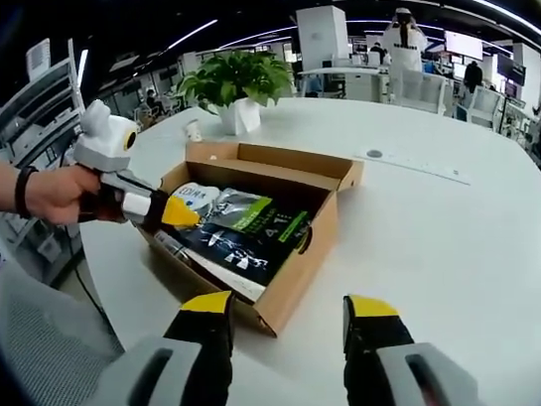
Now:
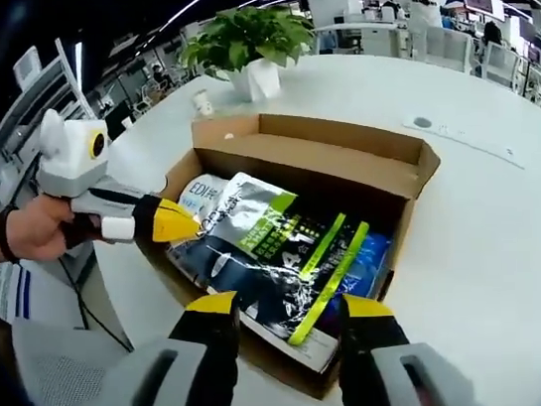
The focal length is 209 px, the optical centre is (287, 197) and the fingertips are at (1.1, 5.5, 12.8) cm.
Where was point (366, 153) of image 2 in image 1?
[318, 174]
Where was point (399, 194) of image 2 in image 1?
[324, 187]
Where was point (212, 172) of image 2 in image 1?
[198, 181]
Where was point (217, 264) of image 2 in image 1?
[210, 241]
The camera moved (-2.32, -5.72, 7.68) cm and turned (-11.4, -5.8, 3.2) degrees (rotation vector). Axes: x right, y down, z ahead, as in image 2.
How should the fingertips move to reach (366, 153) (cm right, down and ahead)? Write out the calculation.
In image 1: (318, 174)
Lens distortion: too large to triangulate
Depth ≈ 28.6 cm
Right of the camera ≈ 11.5 cm
Down from the camera ≈ -6.5 cm
Offset = (right, down, depth) − fingertips = (11.5, -6.5, 28.6) − (1.1, 5.5, 12.8) = (10.4, -12.0, 15.8) cm
Between the fingers? no
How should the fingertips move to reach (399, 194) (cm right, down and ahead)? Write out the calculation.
In image 1: (324, 187)
Lens distortion: too large to triangulate
Depth ≈ 14.6 cm
Right of the camera ≈ 8.7 cm
Down from the camera ≈ -0.3 cm
Offset = (right, down, depth) − fingertips = (8.7, -0.3, 14.6) − (1.1, 5.5, 12.8) = (7.6, -5.8, 1.8) cm
Between the fingers? no
